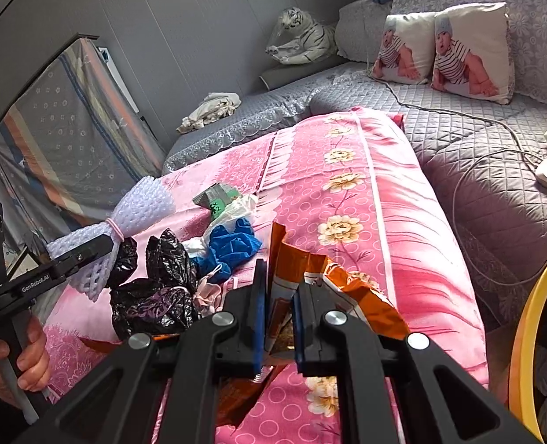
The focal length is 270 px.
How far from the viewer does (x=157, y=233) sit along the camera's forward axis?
0.49m

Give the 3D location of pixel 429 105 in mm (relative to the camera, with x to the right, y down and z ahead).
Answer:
(536, -387, 749)

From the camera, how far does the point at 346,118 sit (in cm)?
51.4

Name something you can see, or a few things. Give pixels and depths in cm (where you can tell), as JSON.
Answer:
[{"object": "yellow-rimmed bin", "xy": [530, 307]}, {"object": "orange snack wrapper", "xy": [291, 267], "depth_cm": 10.0}]

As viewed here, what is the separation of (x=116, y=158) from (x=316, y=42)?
1.87 metres

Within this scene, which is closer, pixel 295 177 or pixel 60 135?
pixel 295 177

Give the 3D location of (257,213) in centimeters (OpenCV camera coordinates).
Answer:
(-2.3, -1.2, 39.8)

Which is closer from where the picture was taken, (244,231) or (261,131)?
(244,231)

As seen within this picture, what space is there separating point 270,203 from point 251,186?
3.45 inches

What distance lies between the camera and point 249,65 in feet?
6.87

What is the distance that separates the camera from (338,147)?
1.430ft

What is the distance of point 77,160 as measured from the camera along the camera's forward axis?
5.794ft

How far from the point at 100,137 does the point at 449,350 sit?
7.448 ft

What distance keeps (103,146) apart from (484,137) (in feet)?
7.48

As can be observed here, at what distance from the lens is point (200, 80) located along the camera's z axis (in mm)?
2108

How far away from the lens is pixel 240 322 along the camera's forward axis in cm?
8.2

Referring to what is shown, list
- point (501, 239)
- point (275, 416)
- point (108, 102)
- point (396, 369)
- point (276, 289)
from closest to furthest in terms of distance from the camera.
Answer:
point (396, 369) < point (276, 289) < point (275, 416) < point (501, 239) < point (108, 102)

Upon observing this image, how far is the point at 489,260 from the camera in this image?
0.42m
